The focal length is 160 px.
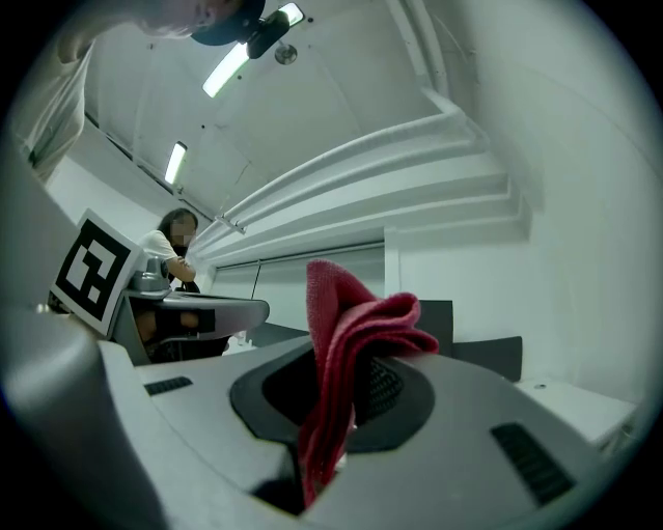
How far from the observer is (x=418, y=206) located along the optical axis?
1004 mm

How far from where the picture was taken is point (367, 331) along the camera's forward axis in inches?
3.27

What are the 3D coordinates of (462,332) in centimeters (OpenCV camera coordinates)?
(68.7, 36.1, 65.1)

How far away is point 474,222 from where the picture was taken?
768 millimetres

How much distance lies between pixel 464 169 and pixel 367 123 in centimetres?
126.1

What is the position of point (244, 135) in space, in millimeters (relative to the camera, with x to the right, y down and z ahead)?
(-1221, -1789, 1644)

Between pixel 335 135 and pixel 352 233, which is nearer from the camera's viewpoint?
pixel 352 233

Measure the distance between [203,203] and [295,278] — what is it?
341.5cm

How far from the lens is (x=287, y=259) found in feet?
5.958

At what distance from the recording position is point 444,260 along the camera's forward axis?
2.681 feet

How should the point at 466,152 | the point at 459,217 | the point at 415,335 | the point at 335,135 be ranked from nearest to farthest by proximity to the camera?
the point at 415,335 → the point at 466,152 → the point at 459,217 → the point at 335,135

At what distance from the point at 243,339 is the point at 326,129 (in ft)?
8.002

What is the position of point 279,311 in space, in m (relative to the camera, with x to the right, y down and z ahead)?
(-0.552, 0.498, 1.602)

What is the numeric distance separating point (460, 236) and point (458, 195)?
322 mm

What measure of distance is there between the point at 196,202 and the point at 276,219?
10.388 ft

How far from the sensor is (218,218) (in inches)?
61.65

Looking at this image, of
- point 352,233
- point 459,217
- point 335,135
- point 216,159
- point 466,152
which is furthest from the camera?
point 216,159

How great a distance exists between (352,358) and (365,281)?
1174mm

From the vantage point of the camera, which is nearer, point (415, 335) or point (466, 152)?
point (415, 335)

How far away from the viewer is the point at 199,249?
272.5 cm

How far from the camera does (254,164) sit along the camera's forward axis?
2068 millimetres

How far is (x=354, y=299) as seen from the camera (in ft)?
0.323

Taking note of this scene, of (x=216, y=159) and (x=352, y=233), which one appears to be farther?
(x=216, y=159)
